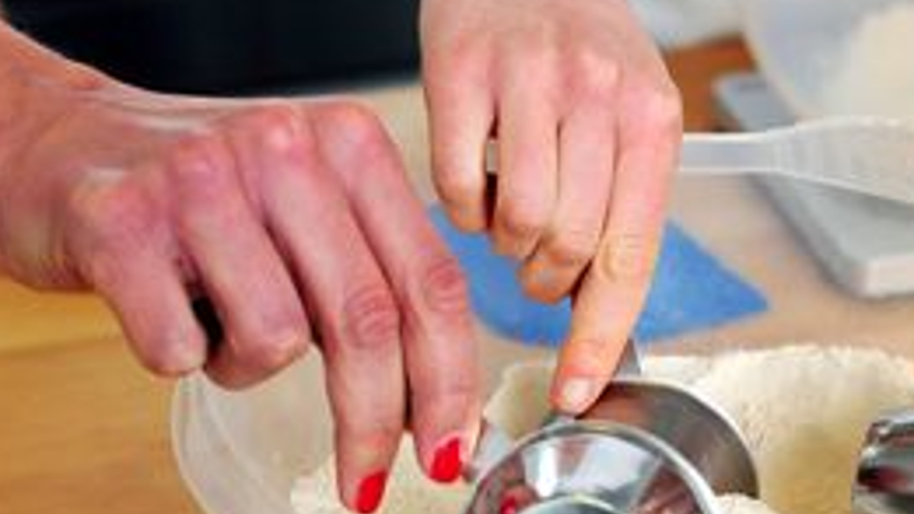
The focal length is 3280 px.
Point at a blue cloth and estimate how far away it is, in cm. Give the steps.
Position in the image: (667, 302)
Edges: (471, 284), (765, 298)
Apparent size = sqrt((765 - 471)^2 + (298 - 284)^2) = 294 px
Physical size: about 10.1 cm
Distance = focal length * physical size / apparent size = 3280 * 10.1 / 294 = 112.7 cm
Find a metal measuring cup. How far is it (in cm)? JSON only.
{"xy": [604, 508], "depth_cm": 91.3}
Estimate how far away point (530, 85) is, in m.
0.982
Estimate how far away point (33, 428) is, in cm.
118.7
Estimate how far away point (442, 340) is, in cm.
92.2
